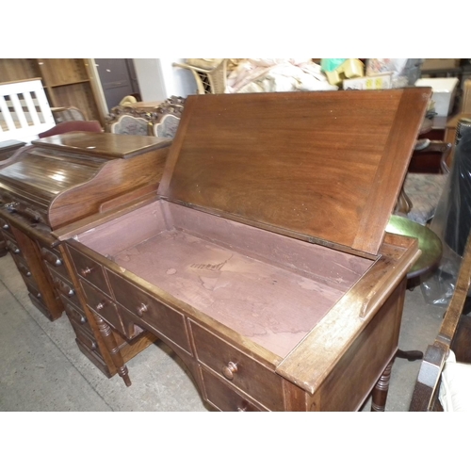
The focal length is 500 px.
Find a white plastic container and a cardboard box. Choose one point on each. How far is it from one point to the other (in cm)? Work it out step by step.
White plastic container: at (441, 92), depth ≈ 350.4 cm
Cardboard box: at (369, 82), depth ≈ 340.5 cm
Gap in the image plane ≈ 53.5 cm
Depth gap = 350.4 - 340.5 = 9.9 cm
Distance = √(gap in the image plane² + depth gap²) = √(53.5² + 9.9²) = 54.4 cm
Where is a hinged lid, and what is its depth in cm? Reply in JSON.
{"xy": [298, 159], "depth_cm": 177.9}
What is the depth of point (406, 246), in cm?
164.2
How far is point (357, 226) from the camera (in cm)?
164.9
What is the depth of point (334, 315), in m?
1.50
